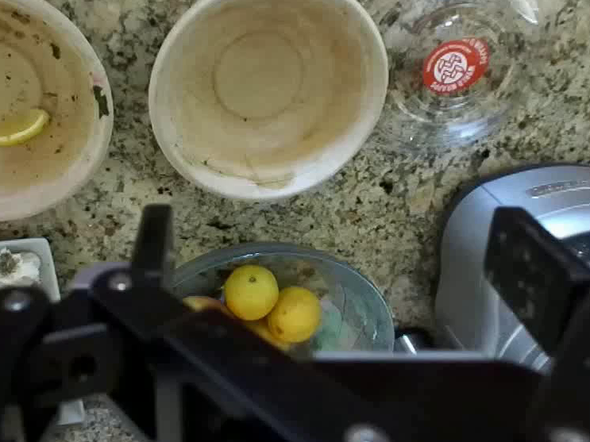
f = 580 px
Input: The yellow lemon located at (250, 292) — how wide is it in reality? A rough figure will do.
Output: 2 inches.
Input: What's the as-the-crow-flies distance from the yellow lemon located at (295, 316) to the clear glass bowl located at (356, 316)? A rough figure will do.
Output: 4 inches.
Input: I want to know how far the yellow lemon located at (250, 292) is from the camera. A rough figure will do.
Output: 23 inches.
